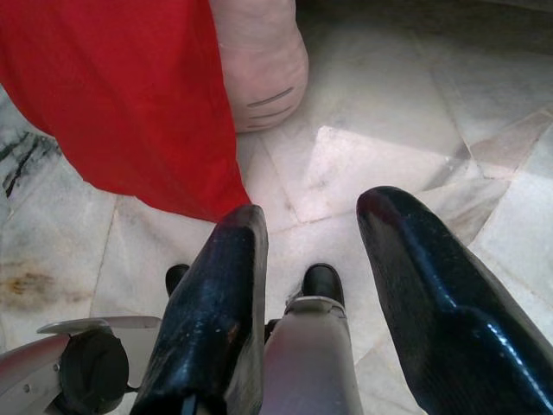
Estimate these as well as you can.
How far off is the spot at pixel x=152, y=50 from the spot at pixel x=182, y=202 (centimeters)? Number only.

29.2

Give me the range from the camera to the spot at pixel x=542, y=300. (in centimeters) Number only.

58.4

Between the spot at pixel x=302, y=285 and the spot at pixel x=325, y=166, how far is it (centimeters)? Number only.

22.3

